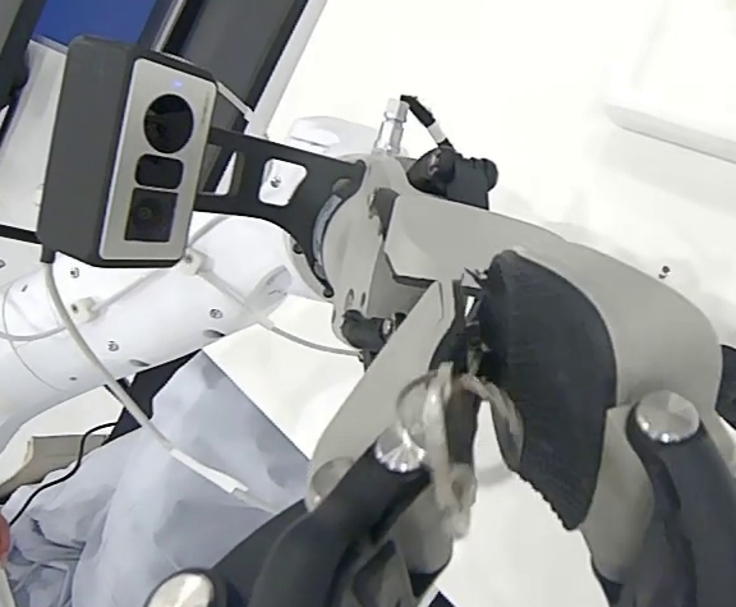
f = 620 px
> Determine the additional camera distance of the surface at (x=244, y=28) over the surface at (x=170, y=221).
about 100.3 centimeters
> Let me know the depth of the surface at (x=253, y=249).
about 34.1 centimeters
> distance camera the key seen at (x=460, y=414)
about 9.6 centimeters
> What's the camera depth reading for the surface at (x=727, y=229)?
about 35.8 centimeters
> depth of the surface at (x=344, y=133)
about 35.6 centimeters
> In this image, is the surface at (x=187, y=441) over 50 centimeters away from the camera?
yes
